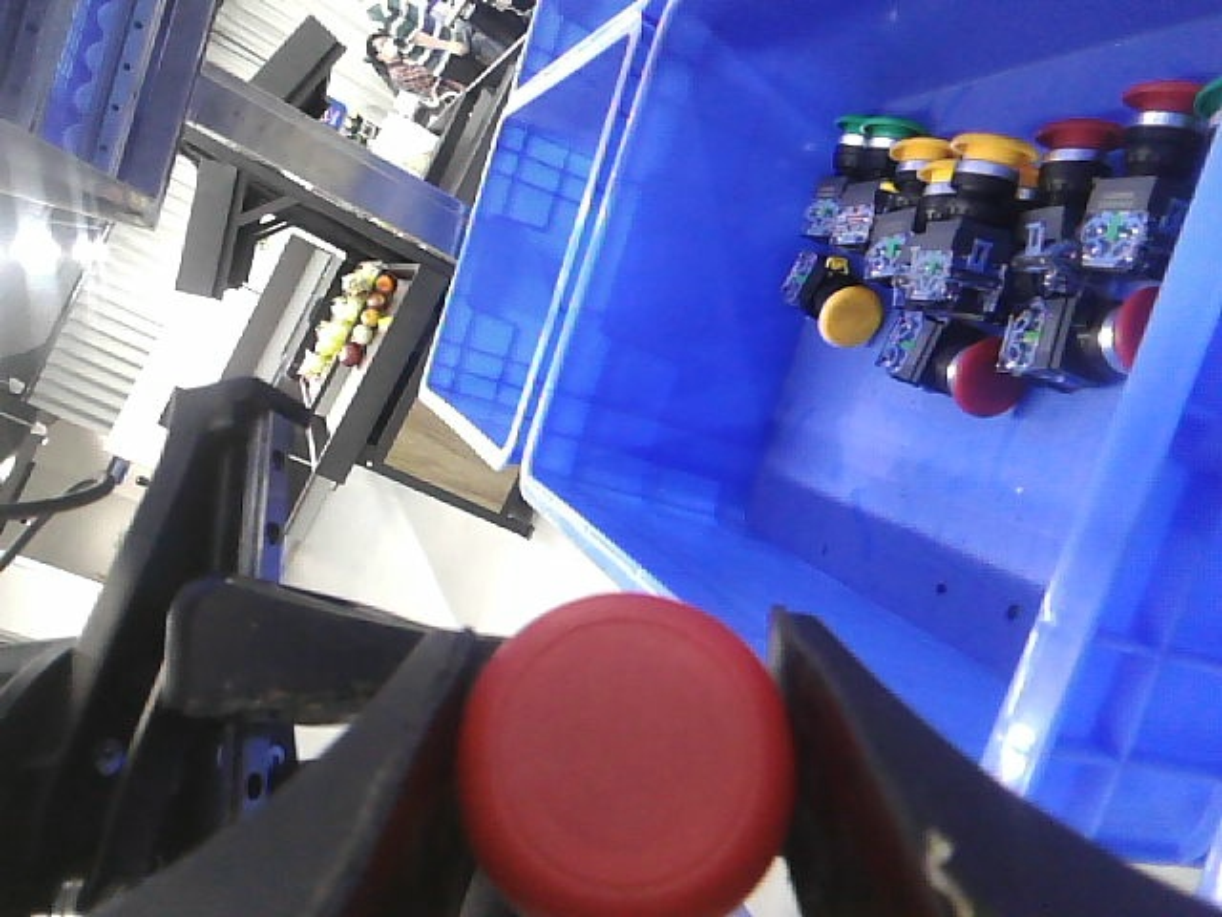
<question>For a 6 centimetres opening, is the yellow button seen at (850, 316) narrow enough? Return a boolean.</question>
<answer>True</answer>
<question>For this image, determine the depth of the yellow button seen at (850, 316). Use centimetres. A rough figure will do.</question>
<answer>Around 53 centimetres.</answer>
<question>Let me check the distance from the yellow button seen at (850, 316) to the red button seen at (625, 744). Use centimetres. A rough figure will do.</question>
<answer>Around 47 centimetres.</answer>
